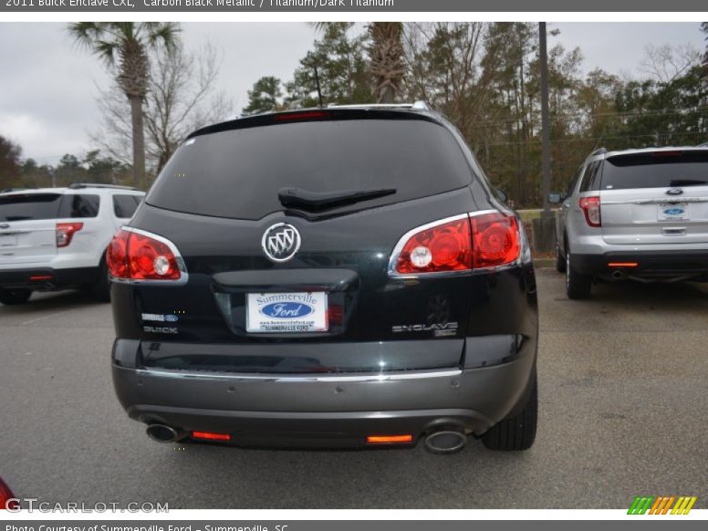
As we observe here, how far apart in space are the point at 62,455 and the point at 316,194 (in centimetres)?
218

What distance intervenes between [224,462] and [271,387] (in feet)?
3.86

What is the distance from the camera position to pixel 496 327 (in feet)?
7.25

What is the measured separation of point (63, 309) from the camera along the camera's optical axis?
27.5 ft

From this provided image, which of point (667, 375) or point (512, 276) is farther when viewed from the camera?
point (667, 375)

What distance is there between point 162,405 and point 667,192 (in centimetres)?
529

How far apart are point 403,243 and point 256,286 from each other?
1.92ft

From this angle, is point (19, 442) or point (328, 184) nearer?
point (328, 184)

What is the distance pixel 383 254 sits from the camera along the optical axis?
2.15 m

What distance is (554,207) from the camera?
1576 cm

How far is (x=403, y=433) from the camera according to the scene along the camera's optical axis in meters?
2.12

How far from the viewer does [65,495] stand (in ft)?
8.94

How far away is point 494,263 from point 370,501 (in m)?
1.23

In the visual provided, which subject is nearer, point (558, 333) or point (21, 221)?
point (558, 333)

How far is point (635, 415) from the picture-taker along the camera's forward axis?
3.40 metres

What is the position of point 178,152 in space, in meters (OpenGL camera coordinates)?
(-0.82, 0.53, -2.70)

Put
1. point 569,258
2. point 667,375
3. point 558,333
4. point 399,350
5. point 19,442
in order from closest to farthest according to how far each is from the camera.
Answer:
point 399,350 → point 19,442 → point 667,375 → point 558,333 → point 569,258

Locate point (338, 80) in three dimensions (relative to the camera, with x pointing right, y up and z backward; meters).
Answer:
(-0.83, 10.21, -31.74)

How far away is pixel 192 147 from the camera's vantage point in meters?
2.66

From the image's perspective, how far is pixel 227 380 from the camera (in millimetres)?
2174

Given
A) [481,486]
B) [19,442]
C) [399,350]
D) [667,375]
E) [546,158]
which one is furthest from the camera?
[546,158]

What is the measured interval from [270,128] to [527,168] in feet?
50.1

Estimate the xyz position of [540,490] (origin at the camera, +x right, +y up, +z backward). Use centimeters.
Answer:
(84, -101, -259)
